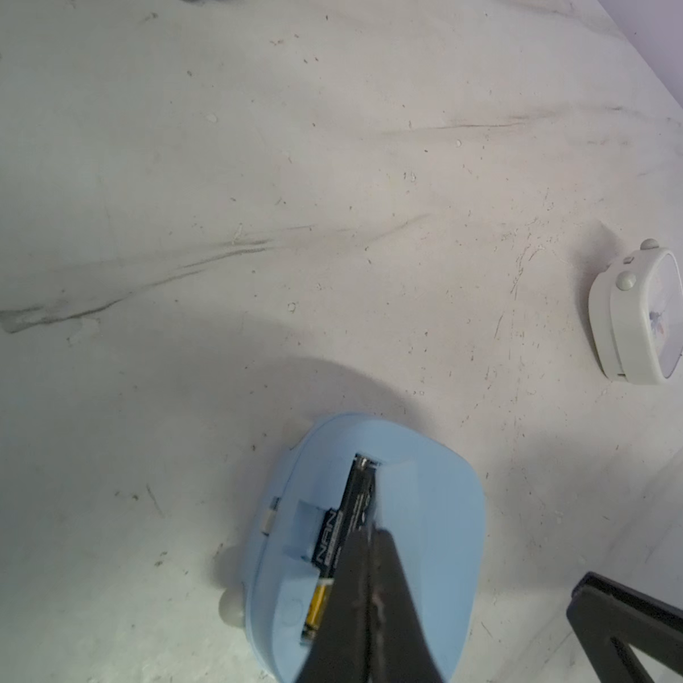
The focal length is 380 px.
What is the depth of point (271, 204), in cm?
17.6
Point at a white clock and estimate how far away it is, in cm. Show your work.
Pixel: (638, 300)
Endpoints: (628, 255), (649, 384)
Size in the image = √((649 − 628)² + (384 − 255)²) = 131 px
Physical size ≈ 9.4 cm
Depth = focal length × physical size / size in the image = 380 × 9.4 / 131 = 27.3 cm
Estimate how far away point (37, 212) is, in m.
0.129
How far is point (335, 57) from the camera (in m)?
0.208
